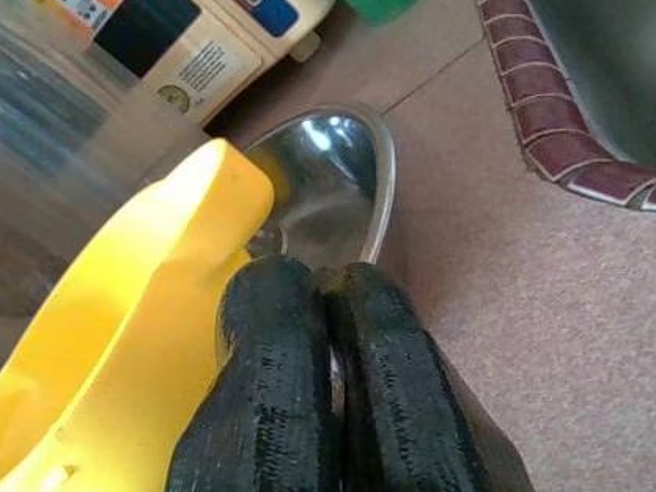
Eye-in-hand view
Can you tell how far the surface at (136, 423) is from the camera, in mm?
The camera is 156 mm from the surface at (136, 423).

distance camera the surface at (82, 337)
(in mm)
Around 226 mm.

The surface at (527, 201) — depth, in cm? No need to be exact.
The camera is 16 cm from the surface at (527, 201).

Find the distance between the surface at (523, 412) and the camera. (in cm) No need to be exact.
13 cm from the camera.

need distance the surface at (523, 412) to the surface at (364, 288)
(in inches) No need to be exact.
Approximately 2 in.

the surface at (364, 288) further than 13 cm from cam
No

